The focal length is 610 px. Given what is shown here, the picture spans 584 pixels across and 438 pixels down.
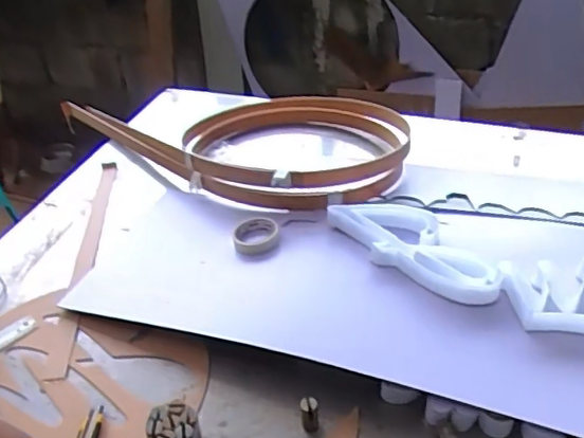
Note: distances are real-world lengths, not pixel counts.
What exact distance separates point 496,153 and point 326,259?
656mm

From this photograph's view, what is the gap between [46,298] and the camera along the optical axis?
1.123 m

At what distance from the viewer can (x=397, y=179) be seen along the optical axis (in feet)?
4.221

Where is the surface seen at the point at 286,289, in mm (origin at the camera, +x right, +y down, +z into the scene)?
(-10, 125, 1085)

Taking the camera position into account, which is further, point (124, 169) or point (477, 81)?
point (477, 81)

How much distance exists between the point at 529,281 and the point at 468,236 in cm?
18.7

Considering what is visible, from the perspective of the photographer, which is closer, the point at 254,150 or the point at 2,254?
the point at 2,254

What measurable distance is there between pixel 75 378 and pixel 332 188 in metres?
0.574

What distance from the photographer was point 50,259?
1.226 m

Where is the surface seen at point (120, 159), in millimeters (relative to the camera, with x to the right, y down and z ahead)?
(-420, -146, 1485)

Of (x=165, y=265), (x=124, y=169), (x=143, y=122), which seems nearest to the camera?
(x=165, y=265)

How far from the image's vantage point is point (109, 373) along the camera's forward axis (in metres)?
0.999

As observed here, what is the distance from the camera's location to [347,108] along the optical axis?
1519 millimetres

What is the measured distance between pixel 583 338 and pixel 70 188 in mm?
1085

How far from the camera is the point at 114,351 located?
3.407 feet

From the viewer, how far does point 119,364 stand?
3.324ft

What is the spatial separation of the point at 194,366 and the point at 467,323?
0.450m

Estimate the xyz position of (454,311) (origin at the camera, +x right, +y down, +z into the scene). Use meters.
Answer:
(0.263, 0.150, 0.984)

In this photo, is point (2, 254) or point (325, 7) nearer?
point (2, 254)

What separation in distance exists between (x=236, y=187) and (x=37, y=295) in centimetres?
43.4

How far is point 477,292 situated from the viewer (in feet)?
3.227

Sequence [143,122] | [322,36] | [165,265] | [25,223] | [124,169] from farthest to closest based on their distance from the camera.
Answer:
[322,36] → [143,122] → [124,169] → [25,223] → [165,265]

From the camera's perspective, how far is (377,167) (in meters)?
1.202
